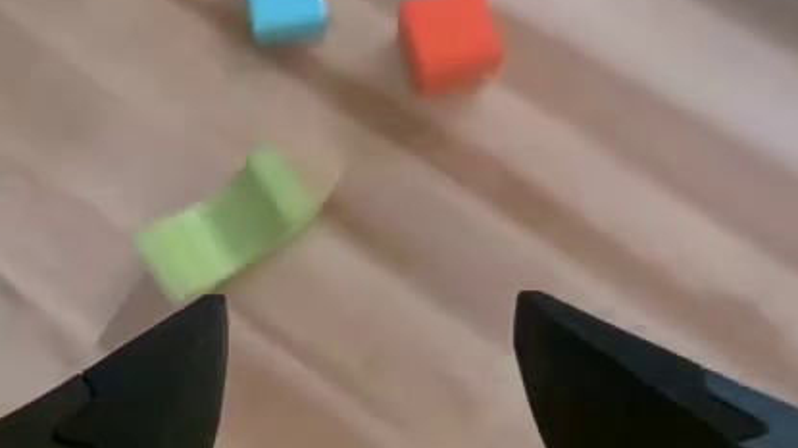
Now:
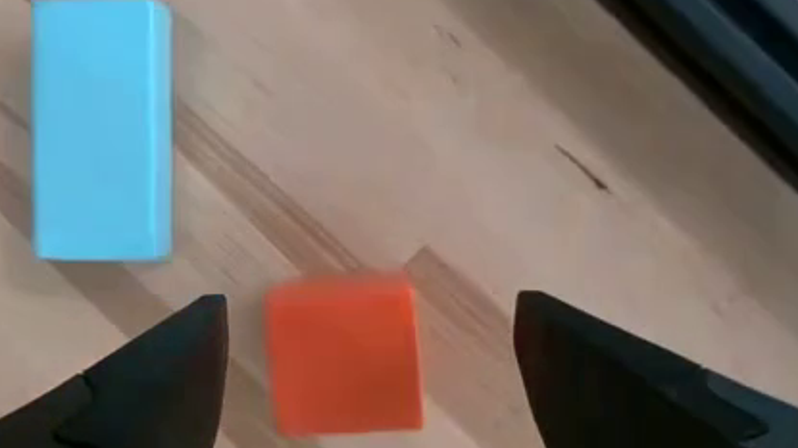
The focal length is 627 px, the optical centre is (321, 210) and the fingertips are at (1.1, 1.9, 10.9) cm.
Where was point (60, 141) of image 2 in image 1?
out of view
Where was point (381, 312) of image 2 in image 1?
[468, 0]
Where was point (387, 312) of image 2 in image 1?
out of view
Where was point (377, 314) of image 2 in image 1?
[466, 1]
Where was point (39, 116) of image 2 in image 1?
out of view
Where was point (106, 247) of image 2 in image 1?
[291, 20]
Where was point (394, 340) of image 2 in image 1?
[479, 15]
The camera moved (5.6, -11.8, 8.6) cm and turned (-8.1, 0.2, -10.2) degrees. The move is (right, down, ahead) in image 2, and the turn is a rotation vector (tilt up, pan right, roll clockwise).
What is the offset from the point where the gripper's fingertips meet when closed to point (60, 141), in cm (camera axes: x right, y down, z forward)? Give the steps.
In image 1: out of view, so can't triangulate
Depth by eye ≈ 14.3 cm
Right of the camera = (x - centre x) · depth / focal length = (60 - 321) · 14.3 / 627 = -6.0 cm
Down from the camera = (y - centre y) · depth / focal length = (141 - 210) · 14.3 / 627 = -1.6 cm
From the fingertips = (right, down, depth) - fingertips = (-6.0, -1.6, 14.3) - (1.1, 1.9, 10.9) = (-7.1, -3.5, 3.4) cm
Is that point where the fingertips would close? no
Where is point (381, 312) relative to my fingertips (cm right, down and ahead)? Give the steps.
In image 1: (468, 0)
Lens distortion: small
Without the rotation = (468, 0) rotated by (8.1, -0.2, 10.2) degrees = (519, -72)
Shift in y = -72 - 312 = -384 px
Pixels from centre = -72 - 210 = -282 px
Depth = (focal length · move down - pixels from centre · move ahead) / shift = (627 · (-11.8) - (-282) · 8.6) / (-384) = (-7398.6 - (-2425.2)) / (-384) = -4973.4 / (-384) = 13.0 cm
Right of the camera = (x - centre x) · depth / focal length = (381 - 321) · 13.0 / 627 = 1.2 cm
Down from the camera = (y - centre y) · depth / focal length = (312 - 210) · 13.0 / 627 = 2.1 cm
From the fingertips = (right, down, depth) - fingertips = (1.2, 2.1, 13.0) - (1.1, 1.9, 10.9) = (0.1, 0.2, 2.1) cm
Is that point where the fingertips would close? no
